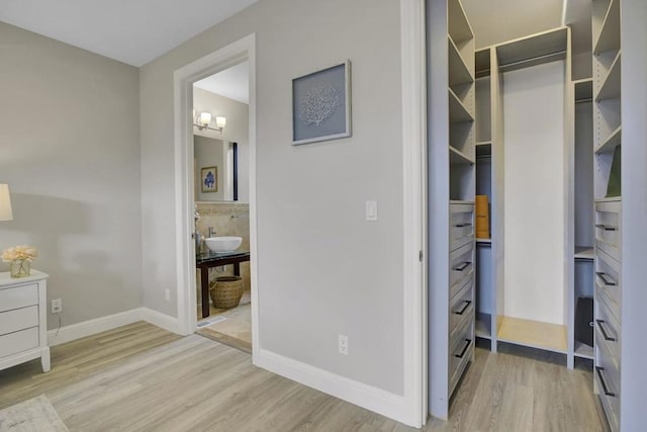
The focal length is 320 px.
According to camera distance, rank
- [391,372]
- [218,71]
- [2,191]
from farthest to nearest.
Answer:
[218,71] → [2,191] → [391,372]

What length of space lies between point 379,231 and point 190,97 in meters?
2.17

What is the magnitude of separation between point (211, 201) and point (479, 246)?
2.93m

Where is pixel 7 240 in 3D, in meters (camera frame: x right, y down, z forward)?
(-2.35, 0.18, 2.41)

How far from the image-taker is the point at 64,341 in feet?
8.82

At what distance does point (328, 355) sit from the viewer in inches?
75.9

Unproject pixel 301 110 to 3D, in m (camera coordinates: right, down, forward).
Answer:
(-0.13, -0.64, 1.98)

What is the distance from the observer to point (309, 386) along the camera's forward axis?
1990 mm

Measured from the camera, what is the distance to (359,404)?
179 centimetres

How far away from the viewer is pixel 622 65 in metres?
1.22

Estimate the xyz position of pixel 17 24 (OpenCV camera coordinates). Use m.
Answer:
(-2.28, -1.43, 2.42)

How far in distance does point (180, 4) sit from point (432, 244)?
2.28 meters

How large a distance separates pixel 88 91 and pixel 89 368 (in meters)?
2.27

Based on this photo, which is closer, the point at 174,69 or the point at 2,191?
the point at 2,191

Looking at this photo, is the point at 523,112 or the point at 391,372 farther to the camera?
the point at 523,112

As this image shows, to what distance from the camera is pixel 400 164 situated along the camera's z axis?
5.36 ft

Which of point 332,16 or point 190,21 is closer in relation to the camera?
point 332,16

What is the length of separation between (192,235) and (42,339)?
120 centimetres

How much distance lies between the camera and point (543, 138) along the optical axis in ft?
8.71

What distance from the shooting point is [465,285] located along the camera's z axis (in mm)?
2148

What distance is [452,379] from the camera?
179 centimetres

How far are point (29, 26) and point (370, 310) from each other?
3.22 meters

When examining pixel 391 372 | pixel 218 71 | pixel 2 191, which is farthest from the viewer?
pixel 218 71
